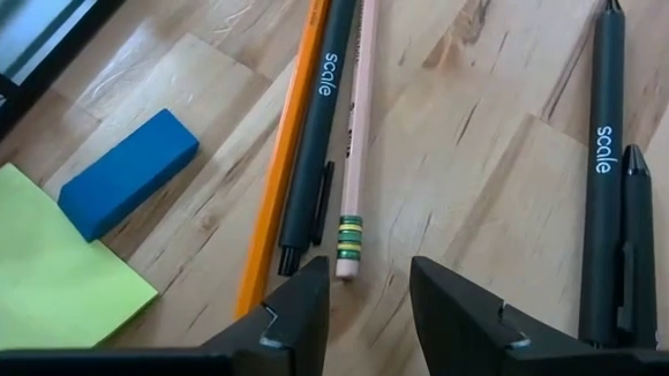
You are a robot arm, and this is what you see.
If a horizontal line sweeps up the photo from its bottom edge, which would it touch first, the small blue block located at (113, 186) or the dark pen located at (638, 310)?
the dark pen

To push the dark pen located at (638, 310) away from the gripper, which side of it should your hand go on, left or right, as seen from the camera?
left

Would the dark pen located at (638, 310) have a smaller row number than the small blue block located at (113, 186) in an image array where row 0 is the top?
no

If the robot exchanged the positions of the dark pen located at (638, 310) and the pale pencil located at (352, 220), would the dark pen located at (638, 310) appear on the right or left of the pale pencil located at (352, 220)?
left

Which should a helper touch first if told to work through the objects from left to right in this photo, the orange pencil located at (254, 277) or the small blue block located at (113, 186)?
the small blue block

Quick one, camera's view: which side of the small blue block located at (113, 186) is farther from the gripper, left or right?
left

